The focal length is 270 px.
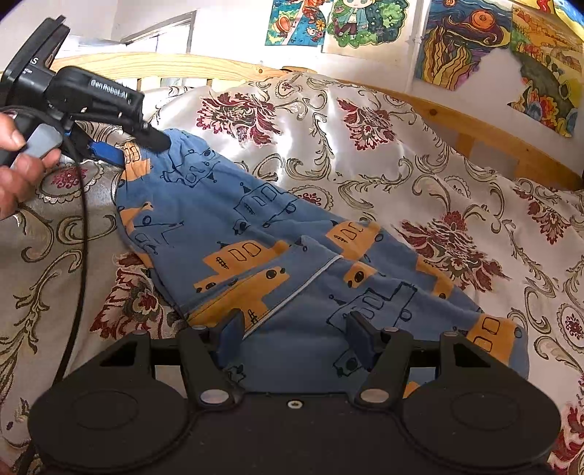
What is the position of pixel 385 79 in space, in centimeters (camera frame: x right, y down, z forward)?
(27.3, -52.5, 67.5)

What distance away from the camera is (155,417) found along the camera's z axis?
0.145ft

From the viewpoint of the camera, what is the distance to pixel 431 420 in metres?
0.044

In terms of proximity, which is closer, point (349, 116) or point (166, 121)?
point (166, 121)

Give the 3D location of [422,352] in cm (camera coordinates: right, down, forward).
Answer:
(4.3, 3.4, 8.2)

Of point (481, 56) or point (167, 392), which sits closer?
point (167, 392)

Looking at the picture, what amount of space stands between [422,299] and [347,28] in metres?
0.888

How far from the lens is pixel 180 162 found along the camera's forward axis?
27.8cm

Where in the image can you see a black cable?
[84, 237]

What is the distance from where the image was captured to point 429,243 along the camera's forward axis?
30.7cm

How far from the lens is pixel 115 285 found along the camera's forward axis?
15.9 centimetres

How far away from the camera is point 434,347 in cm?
8.2

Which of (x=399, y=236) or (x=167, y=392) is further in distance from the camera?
(x=399, y=236)

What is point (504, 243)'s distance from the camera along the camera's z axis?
335 mm

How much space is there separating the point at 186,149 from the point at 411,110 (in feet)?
1.707

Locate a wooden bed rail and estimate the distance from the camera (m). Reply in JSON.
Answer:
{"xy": [183, 68], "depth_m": 0.442}

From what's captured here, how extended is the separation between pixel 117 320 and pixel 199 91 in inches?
15.51

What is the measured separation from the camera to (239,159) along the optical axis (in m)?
0.355

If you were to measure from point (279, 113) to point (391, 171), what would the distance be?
22.6 centimetres

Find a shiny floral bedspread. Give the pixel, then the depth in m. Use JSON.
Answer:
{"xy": [402, 164], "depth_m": 0.423}
